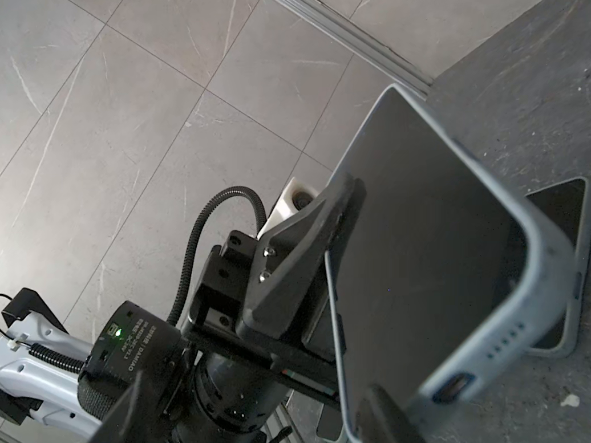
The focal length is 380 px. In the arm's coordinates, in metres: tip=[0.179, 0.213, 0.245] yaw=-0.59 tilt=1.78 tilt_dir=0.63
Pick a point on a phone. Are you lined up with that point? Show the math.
Phone: pixel (450, 263)
Where the gripper would land if lowered vertically: below the image
Error right in the image ~ 0.053 m
Error up in the image ~ 0.000 m
Image right, in the arm's axes = (cos(yaw), sin(yaw)) = (cos(-0.59), sin(-0.59)) = (0.831, -0.556)
Image up, in the arm's axes = (-sin(yaw), cos(yaw)) = (0.556, 0.831)
Move = error right * image right + error up * image up = 0.053 * (0.831, -0.556) + 0.000 * (0.556, 0.831) = (0.044, -0.029) m
Goal = tip + move = (0.179, 0.213) + (0.044, -0.029) = (0.223, 0.184) m
Distance to move = sqrt(0.044**2 + (-0.029)**2) = 0.053 m
Lined up (within 0.02 m)? 0.053 >= 0.02, so no
